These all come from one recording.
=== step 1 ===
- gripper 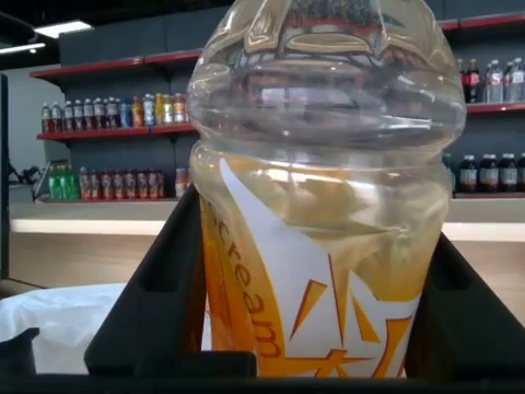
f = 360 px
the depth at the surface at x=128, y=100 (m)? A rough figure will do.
around 1.9 m

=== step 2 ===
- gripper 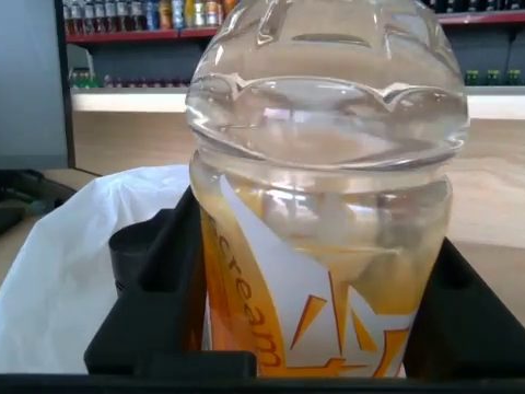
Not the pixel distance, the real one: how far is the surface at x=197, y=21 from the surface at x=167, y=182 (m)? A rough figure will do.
around 1.6 m

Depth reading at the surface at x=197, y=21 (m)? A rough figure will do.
around 1.7 m

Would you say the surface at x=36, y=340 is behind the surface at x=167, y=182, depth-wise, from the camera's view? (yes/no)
no

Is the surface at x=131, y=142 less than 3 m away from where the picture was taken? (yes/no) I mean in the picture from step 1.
yes

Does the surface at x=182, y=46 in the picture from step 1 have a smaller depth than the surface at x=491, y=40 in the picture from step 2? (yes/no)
no

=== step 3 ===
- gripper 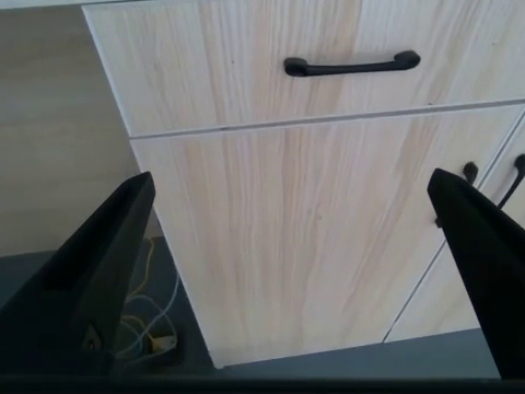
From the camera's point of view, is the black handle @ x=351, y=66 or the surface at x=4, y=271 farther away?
the surface at x=4, y=271

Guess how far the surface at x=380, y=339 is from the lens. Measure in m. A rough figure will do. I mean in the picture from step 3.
around 0.9 m

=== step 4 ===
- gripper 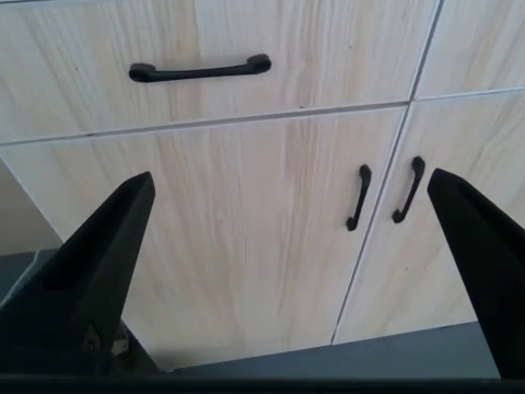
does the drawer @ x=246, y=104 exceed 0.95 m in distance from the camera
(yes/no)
no

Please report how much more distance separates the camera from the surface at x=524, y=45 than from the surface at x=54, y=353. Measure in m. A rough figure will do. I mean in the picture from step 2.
around 1.2 m

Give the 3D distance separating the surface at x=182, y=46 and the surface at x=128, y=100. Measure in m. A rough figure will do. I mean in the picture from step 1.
around 0.4 m

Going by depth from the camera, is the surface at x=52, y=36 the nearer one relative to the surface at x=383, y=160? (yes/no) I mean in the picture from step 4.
yes

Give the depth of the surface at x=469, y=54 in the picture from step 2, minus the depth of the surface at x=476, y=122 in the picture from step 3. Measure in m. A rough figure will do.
1.0 m

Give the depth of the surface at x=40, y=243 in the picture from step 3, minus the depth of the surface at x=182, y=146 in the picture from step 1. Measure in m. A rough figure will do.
-0.8 m

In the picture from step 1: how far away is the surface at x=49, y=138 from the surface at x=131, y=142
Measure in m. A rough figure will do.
around 0.4 m

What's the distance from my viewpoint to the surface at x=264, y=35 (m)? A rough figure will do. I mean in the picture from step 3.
around 0.3 m

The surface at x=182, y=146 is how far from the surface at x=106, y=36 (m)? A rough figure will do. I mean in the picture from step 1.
around 0.8 m

